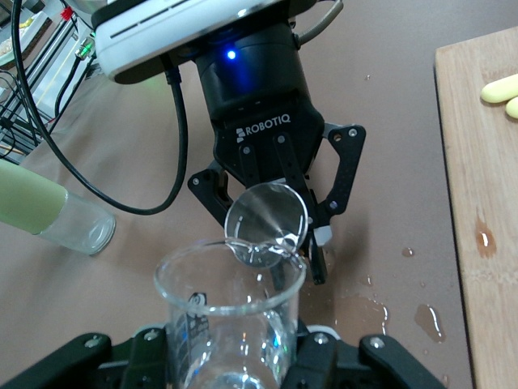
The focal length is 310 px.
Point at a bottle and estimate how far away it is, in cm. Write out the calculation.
Pixel: (36, 206)
Edges: (40, 237), (61, 186)
Apparent span = sqrt((61 - 40)**2 + (237 - 186)**2) = 55 px
Real span ~ 7.2 cm
Depth = focal length * real span / apparent span = 310 * 7.2 / 55 = 40.6 cm
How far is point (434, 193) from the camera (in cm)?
27.4
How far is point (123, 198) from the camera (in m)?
0.499
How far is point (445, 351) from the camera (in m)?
0.218
